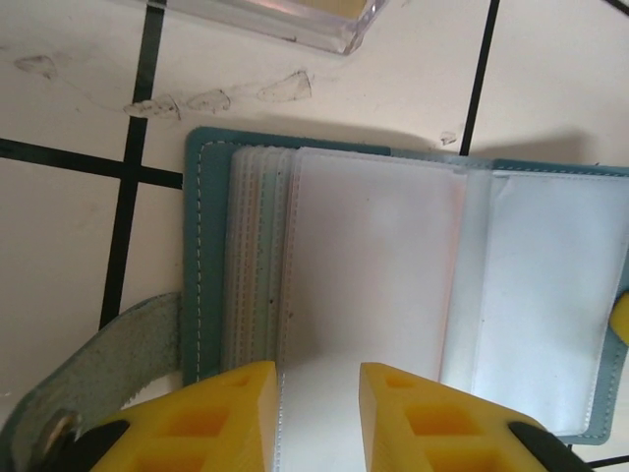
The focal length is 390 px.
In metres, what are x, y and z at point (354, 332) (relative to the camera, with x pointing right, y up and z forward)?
(0.011, -0.026, 0.105)

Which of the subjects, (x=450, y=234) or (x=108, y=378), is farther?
(x=450, y=234)

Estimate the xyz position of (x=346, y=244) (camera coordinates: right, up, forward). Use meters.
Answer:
(0.009, -0.002, 0.100)

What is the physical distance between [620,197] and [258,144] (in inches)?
4.71

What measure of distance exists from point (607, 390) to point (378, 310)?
10.6 centimetres

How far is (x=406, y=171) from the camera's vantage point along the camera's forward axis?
0.104 metres

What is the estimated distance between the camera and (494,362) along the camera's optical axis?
0.131 m

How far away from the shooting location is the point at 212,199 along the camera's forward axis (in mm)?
96

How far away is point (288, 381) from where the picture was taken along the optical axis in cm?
10.0

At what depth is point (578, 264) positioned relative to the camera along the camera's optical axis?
0.131 meters

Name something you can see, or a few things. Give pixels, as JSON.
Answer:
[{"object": "clear sleeve", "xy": [373, 265]}, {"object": "clear tray", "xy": [295, 20]}]

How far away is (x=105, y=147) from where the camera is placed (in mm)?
89

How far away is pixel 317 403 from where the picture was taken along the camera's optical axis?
0.105 m

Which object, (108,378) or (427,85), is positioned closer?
(108,378)

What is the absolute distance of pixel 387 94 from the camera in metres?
0.116

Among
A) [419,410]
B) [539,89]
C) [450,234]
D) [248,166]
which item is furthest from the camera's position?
[539,89]

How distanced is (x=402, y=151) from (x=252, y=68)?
2.00 inches

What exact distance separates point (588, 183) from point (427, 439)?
4.33 inches
